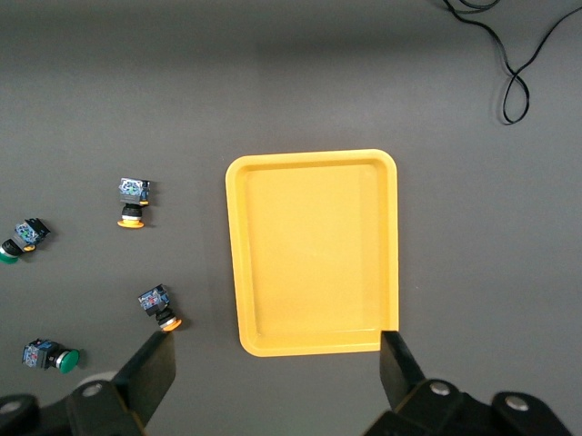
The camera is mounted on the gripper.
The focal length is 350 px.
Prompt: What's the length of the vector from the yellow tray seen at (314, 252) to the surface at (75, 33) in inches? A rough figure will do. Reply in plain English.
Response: approx 20 inches

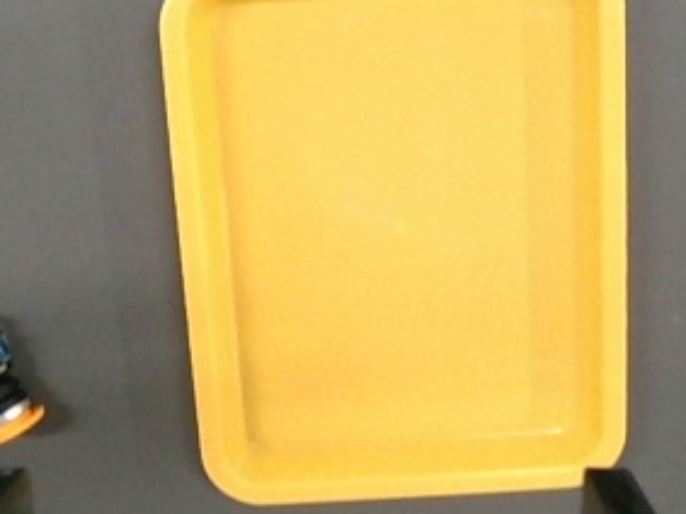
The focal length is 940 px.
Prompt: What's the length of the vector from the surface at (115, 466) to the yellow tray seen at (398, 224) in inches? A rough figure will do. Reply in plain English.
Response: approx 10 inches

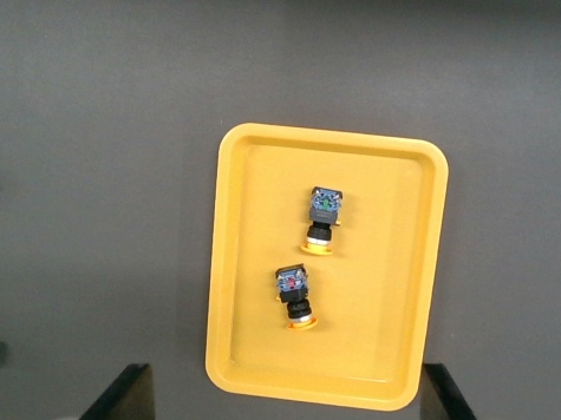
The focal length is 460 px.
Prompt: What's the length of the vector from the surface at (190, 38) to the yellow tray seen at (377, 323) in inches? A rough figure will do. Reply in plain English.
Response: approx 17 inches

